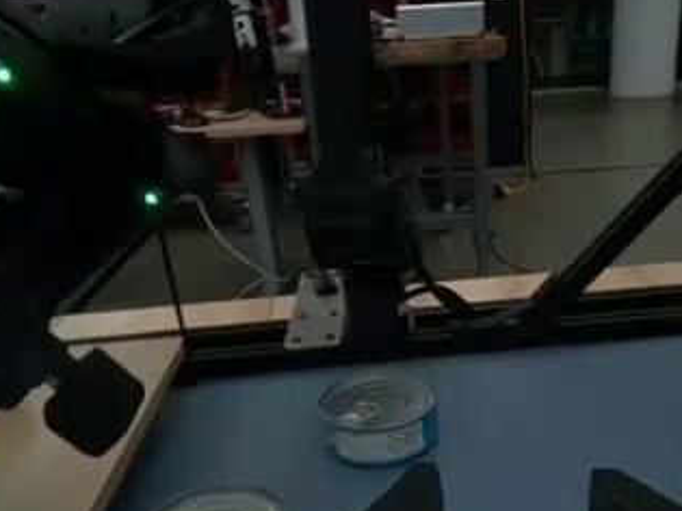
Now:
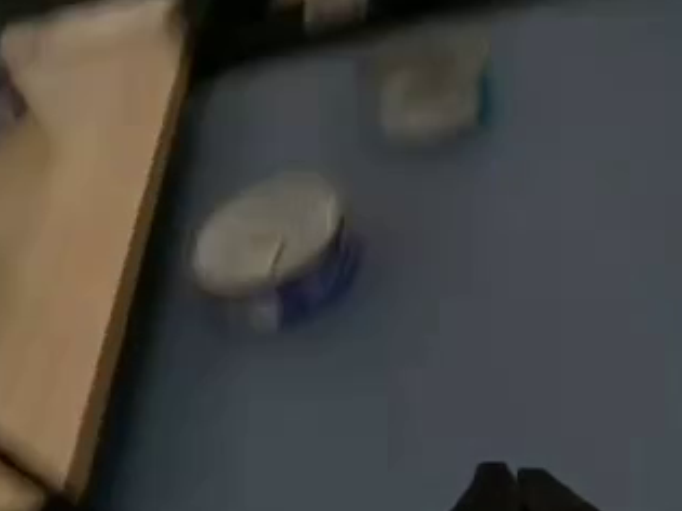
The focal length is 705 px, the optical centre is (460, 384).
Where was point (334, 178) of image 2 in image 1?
[284, 494]
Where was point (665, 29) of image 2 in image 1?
[589, 392]
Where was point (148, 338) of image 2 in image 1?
out of view
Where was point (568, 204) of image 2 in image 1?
out of view
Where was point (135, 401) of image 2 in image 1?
out of view
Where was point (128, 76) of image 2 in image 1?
hidden
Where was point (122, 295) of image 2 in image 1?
out of view
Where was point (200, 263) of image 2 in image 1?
out of view
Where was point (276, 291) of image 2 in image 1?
out of view
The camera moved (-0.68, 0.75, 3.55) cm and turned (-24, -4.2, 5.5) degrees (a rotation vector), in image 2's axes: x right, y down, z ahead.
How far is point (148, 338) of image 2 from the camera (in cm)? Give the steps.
Same point in image 1: out of view, so can't triangulate
Depth by eye ≈ 37.2 cm
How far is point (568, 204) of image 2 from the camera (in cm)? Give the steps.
Same point in image 1: out of view, so can't triangulate
Depth by eye ≈ 37.7 cm
